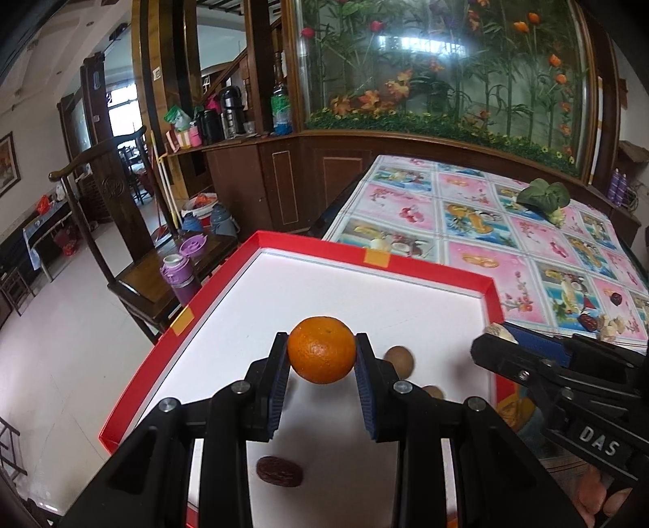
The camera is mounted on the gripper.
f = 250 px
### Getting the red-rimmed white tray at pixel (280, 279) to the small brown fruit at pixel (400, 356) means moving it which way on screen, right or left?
Right.

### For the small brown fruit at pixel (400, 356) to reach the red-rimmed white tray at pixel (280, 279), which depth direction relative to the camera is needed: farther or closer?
Farther.

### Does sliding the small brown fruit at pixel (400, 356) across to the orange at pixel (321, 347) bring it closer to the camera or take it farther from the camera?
Closer.

